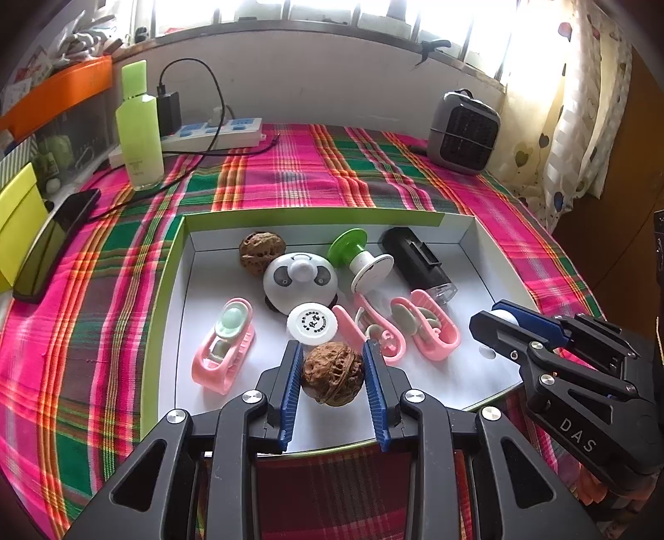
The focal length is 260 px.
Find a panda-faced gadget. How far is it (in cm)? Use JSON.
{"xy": [296, 278], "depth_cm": 14.4}
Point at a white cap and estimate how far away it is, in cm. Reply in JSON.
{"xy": [312, 323], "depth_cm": 13.1}
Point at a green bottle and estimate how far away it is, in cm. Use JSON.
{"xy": [137, 148], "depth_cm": 18.6}
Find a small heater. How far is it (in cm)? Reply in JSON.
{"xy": [464, 126], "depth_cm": 30.0}
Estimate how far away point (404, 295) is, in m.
0.18
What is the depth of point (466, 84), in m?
0.42
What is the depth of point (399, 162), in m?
0.34
